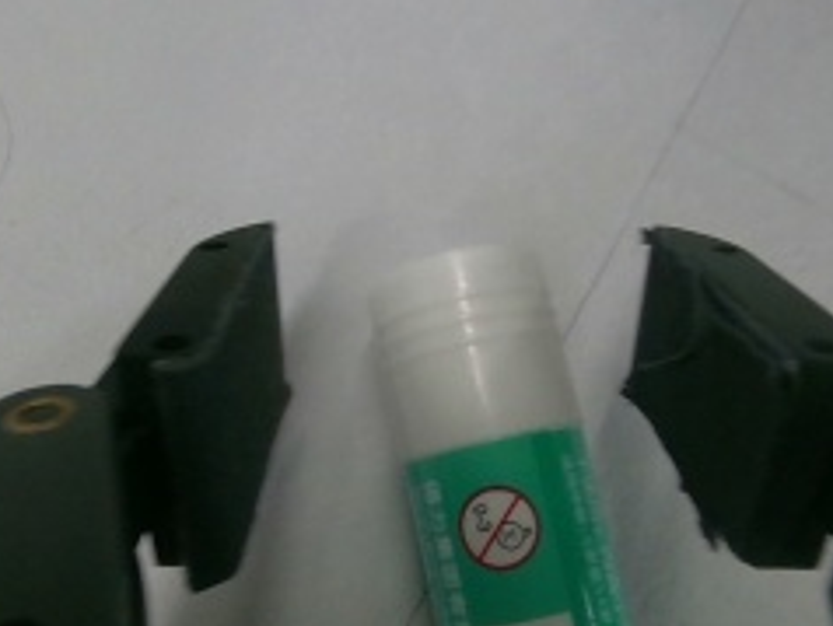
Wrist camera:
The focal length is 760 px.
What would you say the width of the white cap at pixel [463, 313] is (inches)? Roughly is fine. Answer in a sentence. The estimated width of the white cap at pixel [463, 313] is 1 in.
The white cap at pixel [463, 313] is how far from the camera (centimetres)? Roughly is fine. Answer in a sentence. The white cap at pixel [463, 313] has a depth from the camera of 10 cm.
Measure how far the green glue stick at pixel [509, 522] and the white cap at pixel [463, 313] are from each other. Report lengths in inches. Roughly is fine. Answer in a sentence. The distance of the green glue stick at pixel [509, 522] from the white cap at pixel [463, 313] is about 1 in.
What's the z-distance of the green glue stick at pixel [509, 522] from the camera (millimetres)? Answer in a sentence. Seen from the camera, the green glue stick at pixel [509, 522] lies at a depth of 92 mm.
